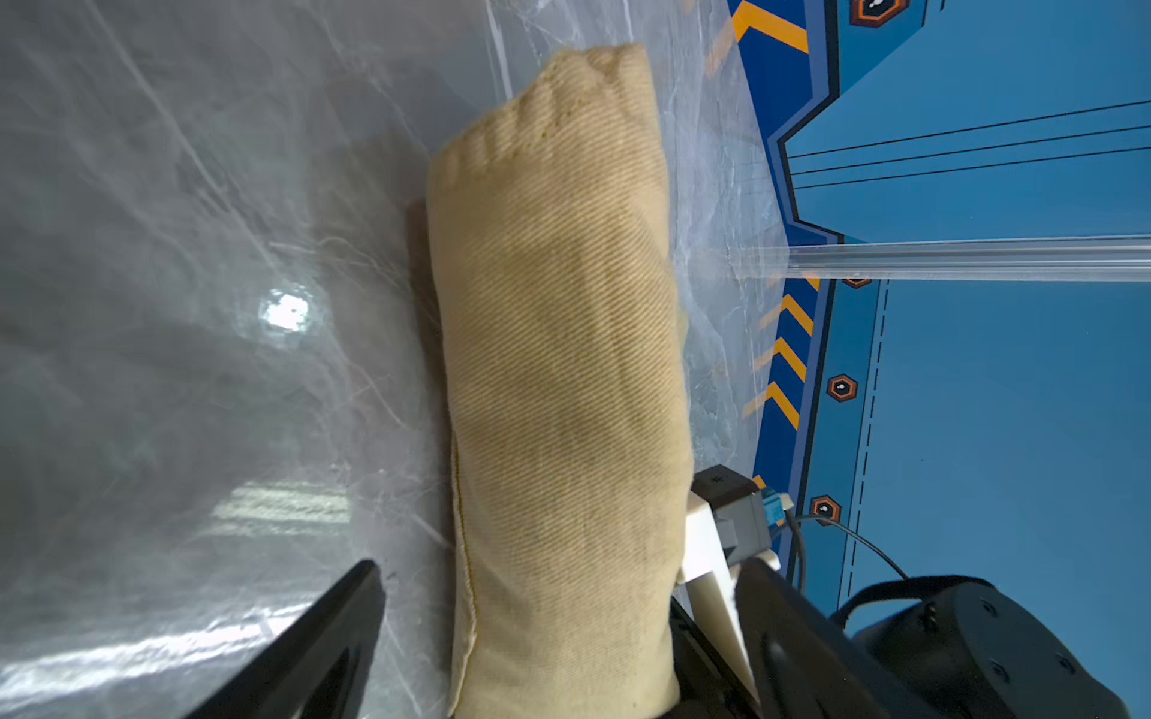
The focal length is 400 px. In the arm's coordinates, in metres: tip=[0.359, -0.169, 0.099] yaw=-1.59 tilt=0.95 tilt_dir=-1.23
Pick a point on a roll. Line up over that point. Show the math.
Roll: pixel (560, 342)
Spot straight below the gripper: (379, 477)
Gap right in the picture ≈ 0.021 m
Gap up in the picture ≈ 0.049 m
Picture right, in the arm's axes = (cos(yaw), sin(yaw)) = (cos(-1.59), sin(-1.59)) = (-0.019, -1.000)
Picture up, in the arm's axes = (-sin(yaw), cos(yaw)) = (1.000, -0.019)
Move = gap right * picture right + gap up * picture up = 0.021 * (-0.019, -1.000) + 0.049 * (1.000, -0.019) = (0.049, -0.022) m
Target = tip + move = (0.359, -0.169) + (0.049, -0.022) = (0.408, -0.191) m
Length of the move = sqrt(0.049^2 + (-0.022)^2) = 0.054 m
Lined up before moving (within 0.02 m)? 0.054 >= 0.02, so no
